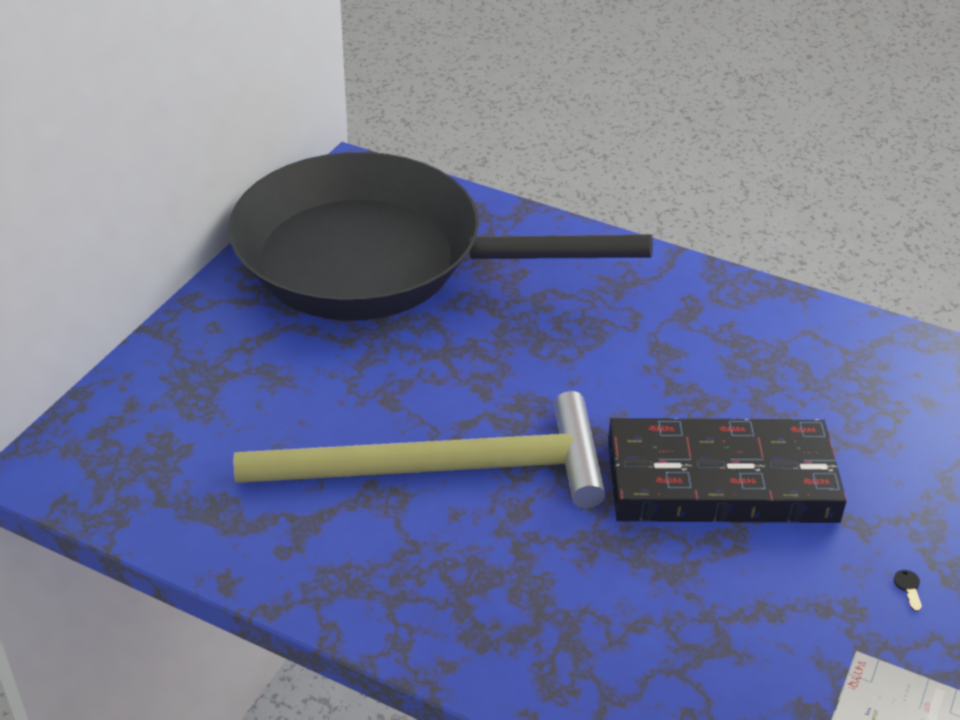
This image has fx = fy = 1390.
Tell me whether the key at (x=908, y=586) is closer to the camera than the pan at (x=378, y=235).
(a) Yes
(b) No
Answer:
a
Tell me whether the hammer at (x=446, y=456) is closer to the camera than pixel (x=483, y=256).
(a) Yes
(b) No
Answer:
a
Tell me whether pixel (x=359, y=140) is closer to the camera than the box at (x=724, y=470).
(a) Yes
(b) No
Answer:
b
